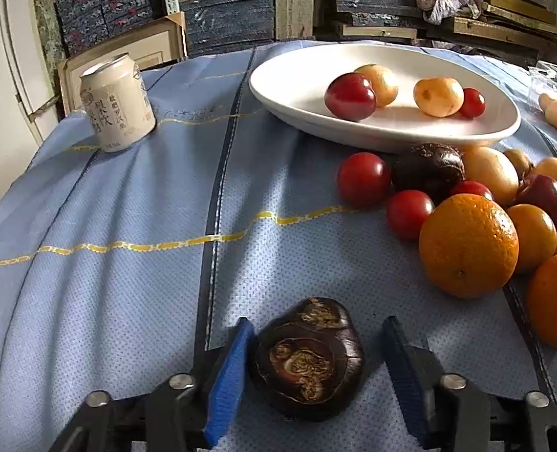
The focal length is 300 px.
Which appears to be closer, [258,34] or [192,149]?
[192,149]

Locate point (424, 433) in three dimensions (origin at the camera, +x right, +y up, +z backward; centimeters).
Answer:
(3.4, -5.1, -5.4)

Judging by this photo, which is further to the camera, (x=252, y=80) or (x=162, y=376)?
(x=252, y=80)

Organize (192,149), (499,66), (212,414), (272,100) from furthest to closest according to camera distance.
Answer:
(499,66)
(192,149)
(272,100)
(212,414)

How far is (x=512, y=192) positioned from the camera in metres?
0.146

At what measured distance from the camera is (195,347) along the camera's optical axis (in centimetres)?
12.5

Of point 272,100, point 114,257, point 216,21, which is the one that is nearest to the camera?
point 114,257

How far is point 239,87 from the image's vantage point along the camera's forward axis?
13.34 inches

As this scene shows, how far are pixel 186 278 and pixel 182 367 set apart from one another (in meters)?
0.049

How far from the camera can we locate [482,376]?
9.4cm

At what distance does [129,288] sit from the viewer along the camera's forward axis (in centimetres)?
15.2

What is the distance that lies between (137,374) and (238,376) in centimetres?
6.0

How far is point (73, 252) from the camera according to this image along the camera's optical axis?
0.180 meters

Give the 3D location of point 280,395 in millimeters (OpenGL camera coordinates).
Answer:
(-1, -58, -92)

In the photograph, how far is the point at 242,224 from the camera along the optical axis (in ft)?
0.571

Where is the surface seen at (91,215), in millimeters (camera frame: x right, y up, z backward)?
(-148, 11, -204)

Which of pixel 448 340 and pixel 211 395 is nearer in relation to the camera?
pixel 211 395

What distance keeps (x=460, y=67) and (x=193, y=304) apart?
0.374 meters

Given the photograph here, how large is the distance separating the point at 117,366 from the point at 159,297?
43 millimetres

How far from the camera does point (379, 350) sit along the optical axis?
113 millimetres

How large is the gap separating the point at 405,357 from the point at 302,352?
36 mm

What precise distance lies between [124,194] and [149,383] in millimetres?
152

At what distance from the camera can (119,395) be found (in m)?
0.110
